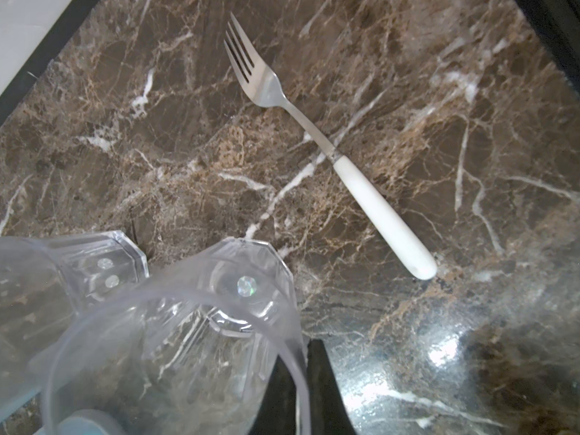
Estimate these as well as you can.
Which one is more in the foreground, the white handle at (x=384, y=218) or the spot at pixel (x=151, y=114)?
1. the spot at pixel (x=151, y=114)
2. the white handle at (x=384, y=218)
2
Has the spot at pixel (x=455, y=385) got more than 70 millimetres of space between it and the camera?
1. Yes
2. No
1
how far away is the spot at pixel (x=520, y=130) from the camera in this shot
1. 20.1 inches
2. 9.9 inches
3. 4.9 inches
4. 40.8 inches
3
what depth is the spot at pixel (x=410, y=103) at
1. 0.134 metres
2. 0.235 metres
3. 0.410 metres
1
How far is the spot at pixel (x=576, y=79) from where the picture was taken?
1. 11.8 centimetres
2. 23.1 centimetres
1
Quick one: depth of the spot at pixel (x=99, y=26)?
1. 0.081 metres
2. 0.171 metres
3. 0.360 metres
2
